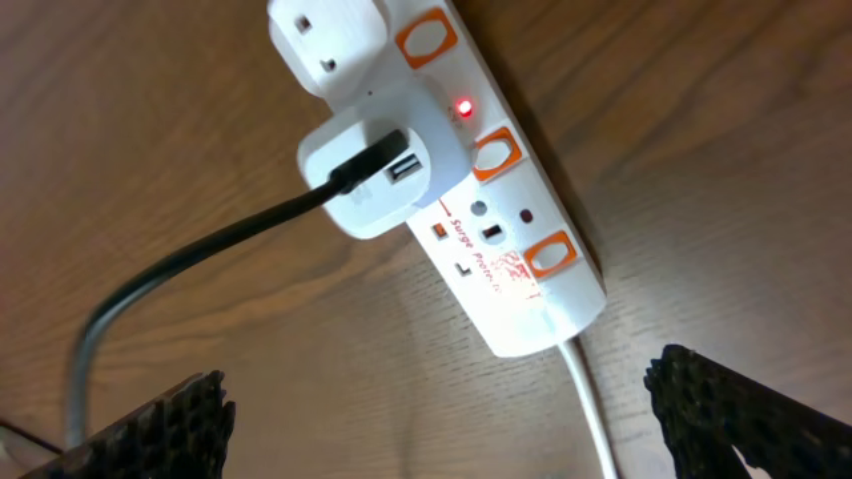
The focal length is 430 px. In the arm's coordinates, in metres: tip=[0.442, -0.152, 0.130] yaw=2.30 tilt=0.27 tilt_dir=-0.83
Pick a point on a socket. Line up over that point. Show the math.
Socket: at (511, 218)
Where the gripper would land: (491, 213)
Gap right in the image ≈ 0.009 m
Gap up in the image ≈ -0.002 m
Image right, in the arm's axes = (cos(yaw), sin(yaw)) = (cos(2.30), sin(2.30)) = (-0.666, 0.746)
Image up, in the arm's axes = (-sin(yaw), cos(yaw)) = (-0.746, -0.666)
Move = gap right × image right + gap up × image up = 0.009 × (-0.666, 0.746) + (-0.002) × (-0.746, -0.666) = (-0.005, 0.008) m
New position = tip + move = (0.442, -0.152) + (-0.005, 0.008) = (0.437, -0.144) m
Distance to move = √((-0.005)² + 0.008²) = 0.009 m
Lined up to begin with (within 0.02 m)? 0.009 < 0.02, so yes
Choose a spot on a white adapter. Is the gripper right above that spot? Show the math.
White adapter: at (378, 205)
Where the gripper would land: (491, 213)
Gap right in the image ≈ -0.041 m
Gap up in the image ≈ 0.011 m
Image right, in the arm's axes = (cos(yaw), sin(yaw)) = (cos(2.30), sin(2.30)) = (-0.666, 0.746)
Image up, in the arm's axes = (-sin(yaw), cos(yaw)) = (-0.746, -0.666)
Move = gap right × image right + gap up × image up = -0.041 × (-0.666, 0.746) + 0.011 × (-0.746, -0.666) = (0.019, -0.038) m
New position = tip + move = (0.442, -0.152) + (0.019, -0.038) = (0.461, -0.190) m
Distance to move = √(0.019² + (-0.038)²) = 0.042 m
Lined up (within 0.02 m)? 0.042 ≥ 0.02, so no
